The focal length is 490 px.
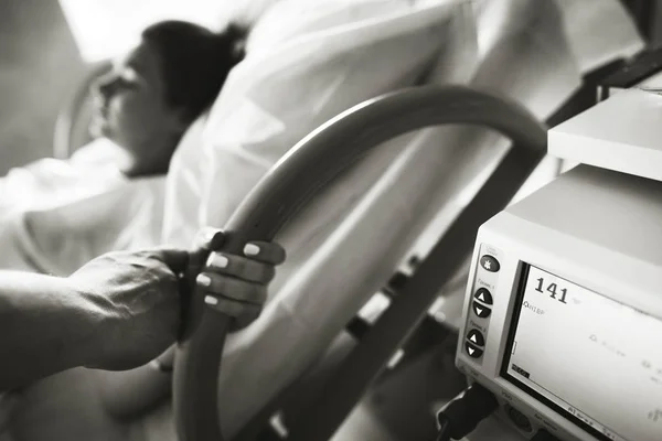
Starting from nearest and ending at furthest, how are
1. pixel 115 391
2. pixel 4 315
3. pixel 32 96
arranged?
pixel 4 315 < pixel 115 391 < pixel 32 96

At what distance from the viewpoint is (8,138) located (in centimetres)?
143

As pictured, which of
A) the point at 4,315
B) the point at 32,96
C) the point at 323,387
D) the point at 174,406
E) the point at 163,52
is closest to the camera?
the point at 4,315

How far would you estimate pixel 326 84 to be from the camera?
59 cm

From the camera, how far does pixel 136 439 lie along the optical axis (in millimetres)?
576

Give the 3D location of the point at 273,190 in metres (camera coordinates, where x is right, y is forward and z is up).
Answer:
(-0.05, 0.43, 0.03)

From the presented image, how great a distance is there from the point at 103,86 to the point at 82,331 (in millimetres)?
661

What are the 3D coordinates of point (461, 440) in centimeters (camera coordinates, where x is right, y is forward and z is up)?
(14, 51, -23)

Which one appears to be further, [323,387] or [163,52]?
[163,52]

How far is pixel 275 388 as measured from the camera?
62 cm

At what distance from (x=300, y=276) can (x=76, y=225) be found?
50cm

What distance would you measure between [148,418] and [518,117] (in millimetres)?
579

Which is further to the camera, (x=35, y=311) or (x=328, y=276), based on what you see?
(x=328, y=276)

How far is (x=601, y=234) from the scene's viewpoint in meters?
0.41

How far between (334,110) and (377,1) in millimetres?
162

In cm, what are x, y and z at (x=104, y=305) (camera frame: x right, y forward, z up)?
(-20, 43, -7)

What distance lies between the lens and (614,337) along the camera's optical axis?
1.21 ft

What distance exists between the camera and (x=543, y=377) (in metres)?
0.43

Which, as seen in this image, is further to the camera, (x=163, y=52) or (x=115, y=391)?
(x=163, y=52)

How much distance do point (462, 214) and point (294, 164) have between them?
0.34 m

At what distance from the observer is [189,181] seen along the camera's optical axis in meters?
0.77

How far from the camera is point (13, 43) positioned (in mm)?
1355

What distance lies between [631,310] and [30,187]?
1000 millimetres
